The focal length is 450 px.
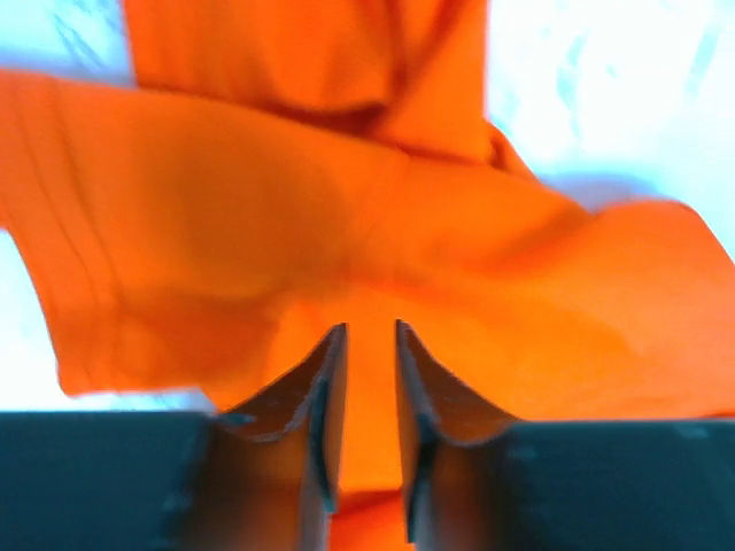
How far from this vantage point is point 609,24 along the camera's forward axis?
0.172 m

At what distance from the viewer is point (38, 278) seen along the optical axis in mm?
132

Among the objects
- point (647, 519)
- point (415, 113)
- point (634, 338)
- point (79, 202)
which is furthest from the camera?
point (634, 338)

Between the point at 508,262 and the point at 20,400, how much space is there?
18.3 cm

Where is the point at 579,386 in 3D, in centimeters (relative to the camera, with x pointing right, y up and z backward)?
(10.4, -5.5, -22.7)

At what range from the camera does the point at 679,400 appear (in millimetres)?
253

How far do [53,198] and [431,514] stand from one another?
0.422ft

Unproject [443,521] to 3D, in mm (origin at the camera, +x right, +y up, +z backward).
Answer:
(11, -38, -69)

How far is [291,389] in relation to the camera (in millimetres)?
90

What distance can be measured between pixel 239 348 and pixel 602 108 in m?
0.176

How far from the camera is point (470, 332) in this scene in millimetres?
195

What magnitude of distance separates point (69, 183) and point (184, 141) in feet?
0.110

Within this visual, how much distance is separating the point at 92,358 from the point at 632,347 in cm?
23.1

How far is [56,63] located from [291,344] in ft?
0.366

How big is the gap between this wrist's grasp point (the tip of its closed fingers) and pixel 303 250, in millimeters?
38

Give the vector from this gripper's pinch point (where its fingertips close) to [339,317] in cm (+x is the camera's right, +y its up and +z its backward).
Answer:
(-1.2, 0.3, -2.8)

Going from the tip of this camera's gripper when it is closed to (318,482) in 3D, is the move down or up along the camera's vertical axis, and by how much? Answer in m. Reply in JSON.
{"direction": "down", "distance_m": 0.028}

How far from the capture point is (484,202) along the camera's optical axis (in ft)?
0.584

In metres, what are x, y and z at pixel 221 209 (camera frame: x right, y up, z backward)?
(-0.049, 0.022, -0.144)

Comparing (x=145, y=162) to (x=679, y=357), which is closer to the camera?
(x=145, y=162)

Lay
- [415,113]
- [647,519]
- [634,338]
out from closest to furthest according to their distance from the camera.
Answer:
[647,519]
[415,113]
[634,338]

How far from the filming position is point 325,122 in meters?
0.150

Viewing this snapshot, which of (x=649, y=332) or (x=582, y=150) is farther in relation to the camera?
(x=649, y=332)

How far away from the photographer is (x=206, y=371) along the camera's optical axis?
6.45 inches

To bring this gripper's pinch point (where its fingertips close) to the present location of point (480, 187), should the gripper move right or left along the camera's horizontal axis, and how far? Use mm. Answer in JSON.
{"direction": "right", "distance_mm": 43}

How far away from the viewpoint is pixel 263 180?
5.73 inches
